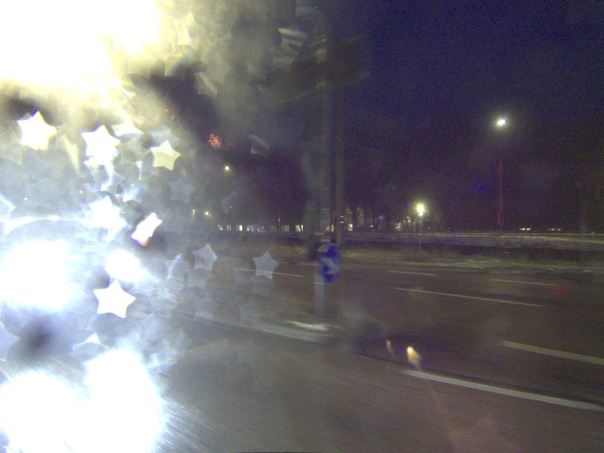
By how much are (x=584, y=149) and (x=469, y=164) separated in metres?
11.8

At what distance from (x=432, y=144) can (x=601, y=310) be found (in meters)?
45.4

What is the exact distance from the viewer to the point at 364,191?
56.3 meters

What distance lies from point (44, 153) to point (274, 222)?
1391 inches

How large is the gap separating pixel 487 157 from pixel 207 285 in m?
52.3

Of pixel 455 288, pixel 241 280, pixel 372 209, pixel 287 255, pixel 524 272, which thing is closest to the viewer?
pixel 455 288

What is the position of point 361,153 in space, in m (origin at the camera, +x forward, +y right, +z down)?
(53.36, 8.26, -10.00)

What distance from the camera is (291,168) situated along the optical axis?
68084 mm

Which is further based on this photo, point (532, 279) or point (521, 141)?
point (521, 141)

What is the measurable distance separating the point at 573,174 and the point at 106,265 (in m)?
45.2

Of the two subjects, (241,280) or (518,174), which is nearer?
(241,280)

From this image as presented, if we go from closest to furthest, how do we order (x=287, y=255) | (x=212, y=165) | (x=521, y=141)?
(x=287, y=255), (x=521, y=141), (x=212, y=165)

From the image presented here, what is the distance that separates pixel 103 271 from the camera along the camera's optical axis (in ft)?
19.4

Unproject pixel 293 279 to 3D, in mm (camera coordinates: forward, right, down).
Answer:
(10866, -257, 1498)

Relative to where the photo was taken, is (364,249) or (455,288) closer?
(455,288)

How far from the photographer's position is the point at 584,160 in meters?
41.5

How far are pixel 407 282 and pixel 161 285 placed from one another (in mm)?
6447

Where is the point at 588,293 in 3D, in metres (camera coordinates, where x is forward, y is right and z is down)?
(8.77, 6.33, 1.45)

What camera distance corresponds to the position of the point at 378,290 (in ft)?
30.3

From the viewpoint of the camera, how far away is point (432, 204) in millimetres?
49906

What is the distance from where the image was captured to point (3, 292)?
16.3ft

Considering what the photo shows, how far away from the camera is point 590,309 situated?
7.52m

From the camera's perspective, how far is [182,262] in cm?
1610
